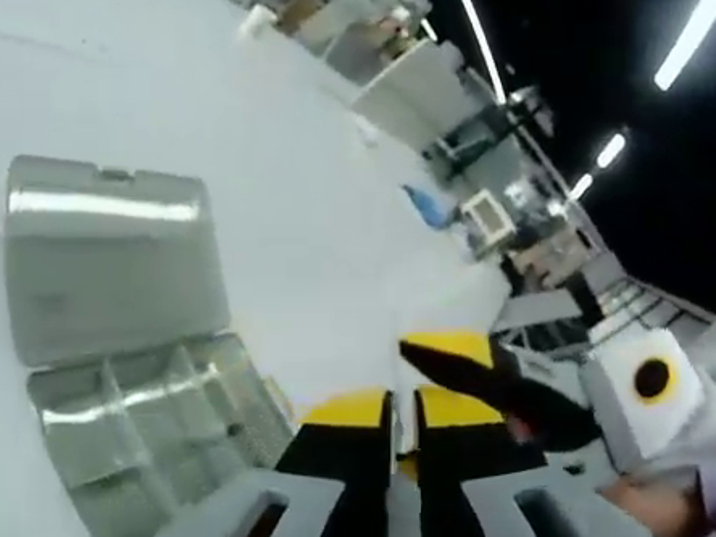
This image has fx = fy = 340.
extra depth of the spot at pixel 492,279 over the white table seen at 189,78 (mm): 923
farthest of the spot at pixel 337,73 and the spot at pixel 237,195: spot at pixel 337,73
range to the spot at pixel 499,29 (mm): 3834
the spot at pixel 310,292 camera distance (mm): 411
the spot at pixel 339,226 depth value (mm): 563
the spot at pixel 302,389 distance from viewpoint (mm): 315
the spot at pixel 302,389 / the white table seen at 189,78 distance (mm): 473
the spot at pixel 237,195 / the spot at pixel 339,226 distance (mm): 203
